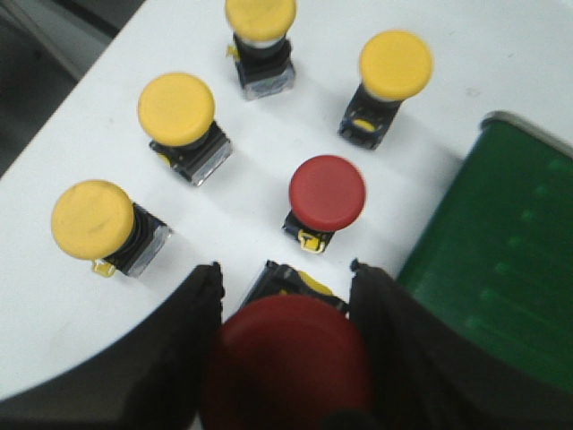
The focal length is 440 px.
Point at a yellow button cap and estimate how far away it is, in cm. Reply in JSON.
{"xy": [395, 57], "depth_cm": 22.9}
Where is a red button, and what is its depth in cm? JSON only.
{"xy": [327, 192], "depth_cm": 21.3}
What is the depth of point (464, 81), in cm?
31.1
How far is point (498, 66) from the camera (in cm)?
31.4
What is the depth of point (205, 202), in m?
0.287
